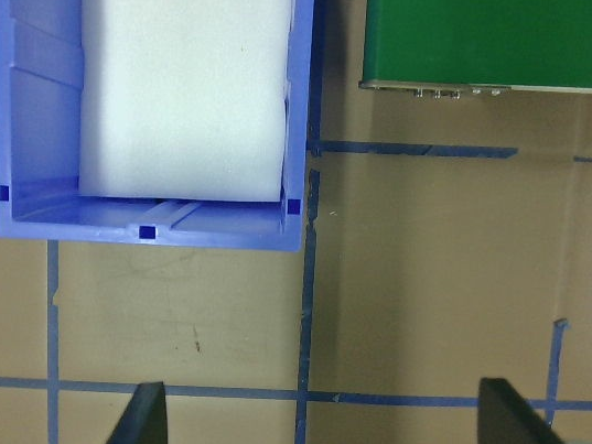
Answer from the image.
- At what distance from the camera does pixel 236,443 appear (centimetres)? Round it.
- Roughly 50 cm from the viewpoint.
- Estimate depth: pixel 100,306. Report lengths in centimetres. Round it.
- 48 cm or so.
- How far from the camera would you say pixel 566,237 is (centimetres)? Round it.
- Looks like 47 cm.
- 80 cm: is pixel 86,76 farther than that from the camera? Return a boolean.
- false
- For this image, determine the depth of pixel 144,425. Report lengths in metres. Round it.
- Maybe 0.12 m.
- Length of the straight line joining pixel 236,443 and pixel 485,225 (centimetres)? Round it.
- Estimated: 31 cm.
